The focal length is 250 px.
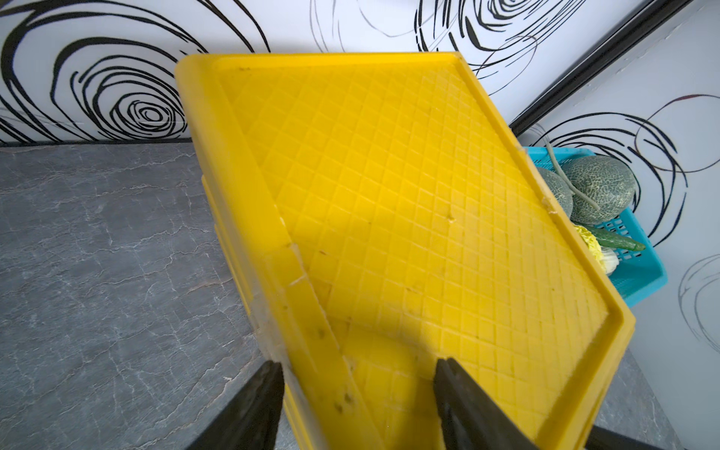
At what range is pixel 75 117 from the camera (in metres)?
0.270

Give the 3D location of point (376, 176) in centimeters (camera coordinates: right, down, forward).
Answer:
(0.9, -2.2, 11.7)

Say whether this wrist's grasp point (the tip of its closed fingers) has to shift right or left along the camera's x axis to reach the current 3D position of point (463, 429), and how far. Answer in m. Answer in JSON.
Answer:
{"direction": "right", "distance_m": 0.030}

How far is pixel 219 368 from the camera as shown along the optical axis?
248mm

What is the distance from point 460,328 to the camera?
10.6cm

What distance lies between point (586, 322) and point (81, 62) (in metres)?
0.444

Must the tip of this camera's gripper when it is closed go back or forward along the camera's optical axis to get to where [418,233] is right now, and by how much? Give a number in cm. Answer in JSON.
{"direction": "forward", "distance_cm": 2.0}

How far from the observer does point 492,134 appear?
0.557ft

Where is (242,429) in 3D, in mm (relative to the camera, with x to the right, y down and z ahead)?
(-29, 47, 63)

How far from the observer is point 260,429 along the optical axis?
74 millimetres

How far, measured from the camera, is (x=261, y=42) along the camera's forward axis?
27.9cm

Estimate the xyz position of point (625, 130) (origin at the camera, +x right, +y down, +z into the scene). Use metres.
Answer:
(0.537, -0.182, 0.502)

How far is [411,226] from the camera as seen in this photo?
0.378 feet

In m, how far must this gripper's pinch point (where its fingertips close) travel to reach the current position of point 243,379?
0.216

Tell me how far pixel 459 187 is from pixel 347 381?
10.7cm

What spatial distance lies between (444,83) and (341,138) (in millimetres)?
97

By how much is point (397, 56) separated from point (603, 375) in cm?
19.7

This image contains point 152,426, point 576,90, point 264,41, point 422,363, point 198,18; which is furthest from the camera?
point 576,90

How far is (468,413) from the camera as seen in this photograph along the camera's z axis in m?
0.067

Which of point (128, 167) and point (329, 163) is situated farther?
point (128, 167)

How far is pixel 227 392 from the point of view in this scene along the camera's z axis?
0.800ft

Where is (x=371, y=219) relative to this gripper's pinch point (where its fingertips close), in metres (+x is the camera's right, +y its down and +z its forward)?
(0.006, -0.053, 0.012)

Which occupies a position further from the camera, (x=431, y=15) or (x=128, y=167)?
(x=431, y=15)

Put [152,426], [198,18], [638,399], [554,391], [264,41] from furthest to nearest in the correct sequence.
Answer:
[638,399]
[264,41]
[198,18]
[152,426]
[554,391]

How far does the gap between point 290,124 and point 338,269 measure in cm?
6.2

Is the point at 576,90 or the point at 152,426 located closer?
the point at 152,426

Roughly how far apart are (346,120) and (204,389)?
0.265 meters
